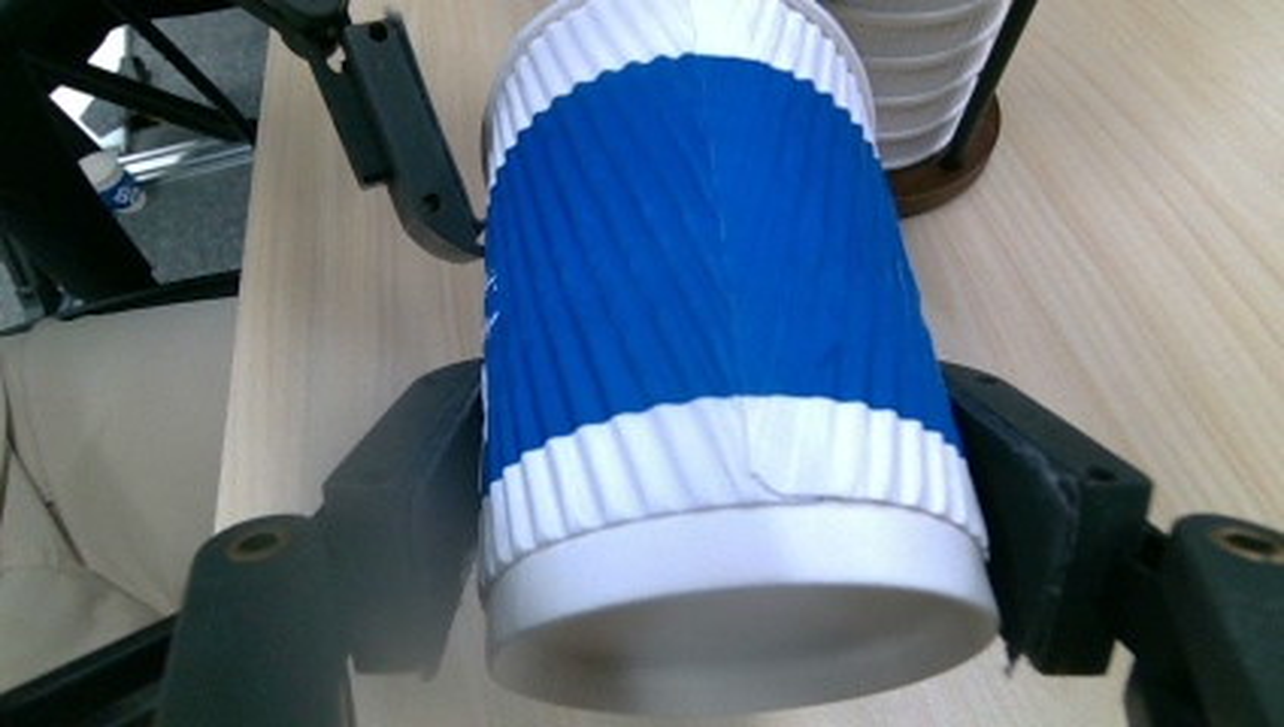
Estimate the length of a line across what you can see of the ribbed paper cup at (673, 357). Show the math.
True span ~ 5.3 cm
Endpoints: (486, 357), (934, 357)
Span in the image = 934 - 486 = 448 px
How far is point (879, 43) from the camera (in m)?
0.207
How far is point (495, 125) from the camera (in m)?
0.098
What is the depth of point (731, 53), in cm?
8.4
